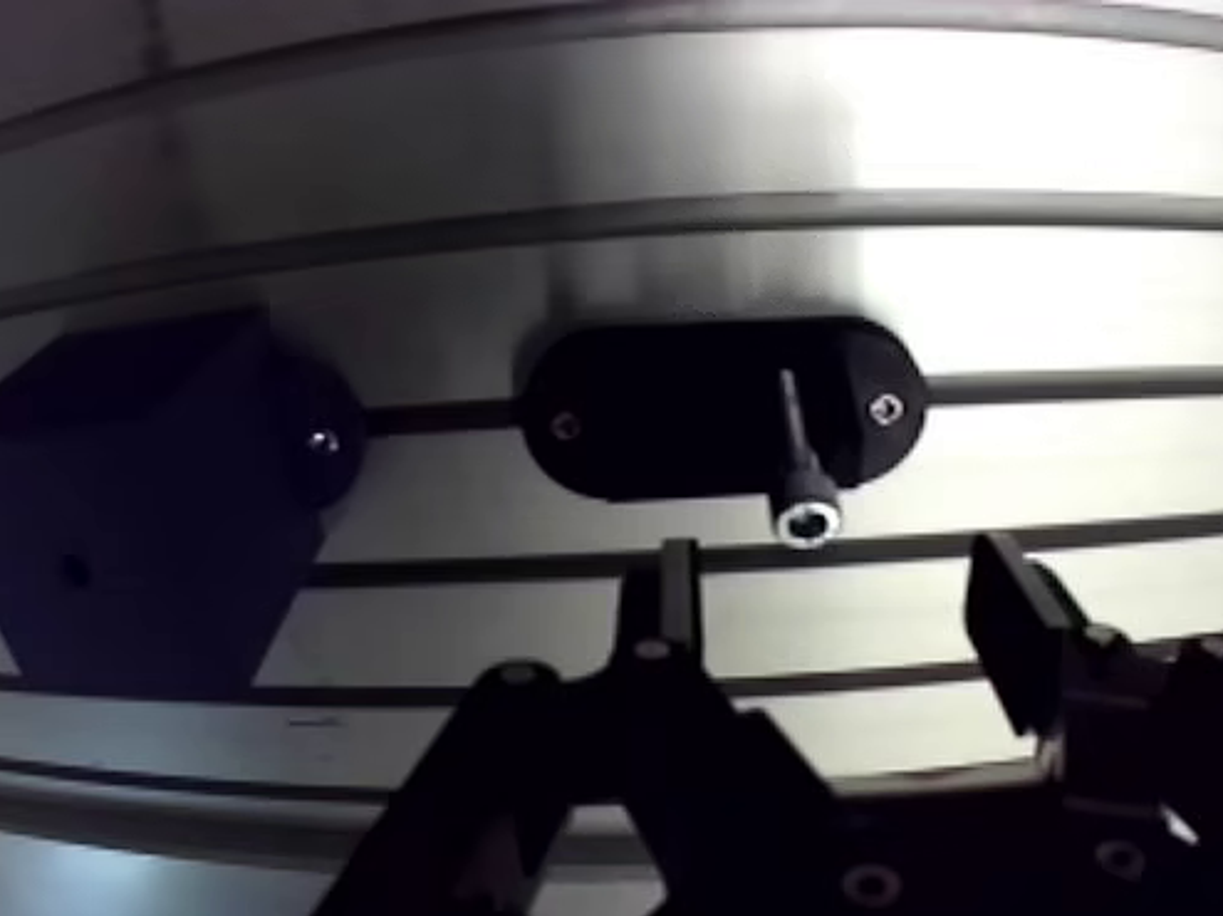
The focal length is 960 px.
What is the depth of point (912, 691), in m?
0.298
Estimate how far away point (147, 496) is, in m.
0.184
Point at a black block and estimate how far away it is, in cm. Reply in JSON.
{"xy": [107, 521], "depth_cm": 18.6}
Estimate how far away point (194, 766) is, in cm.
32.2
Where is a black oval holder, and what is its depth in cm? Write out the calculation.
Location: (716, 409)
Edges: (521, 432), (922, 432)
Size in pixels = 922 - 521 = 401 px
Physical size ≈ 10.3 cm
Distance = focal length × physical size / size in pixels = 960 × 10.3 / 401 = 24.7 cm
